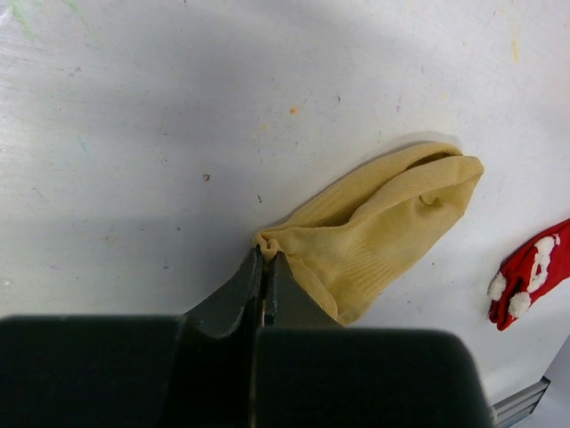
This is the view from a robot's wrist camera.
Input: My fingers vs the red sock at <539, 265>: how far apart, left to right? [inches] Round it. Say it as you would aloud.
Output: right: nine inches
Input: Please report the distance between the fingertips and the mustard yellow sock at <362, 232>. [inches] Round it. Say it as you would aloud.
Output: two inches
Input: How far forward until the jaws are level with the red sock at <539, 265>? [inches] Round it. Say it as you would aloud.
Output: three inches
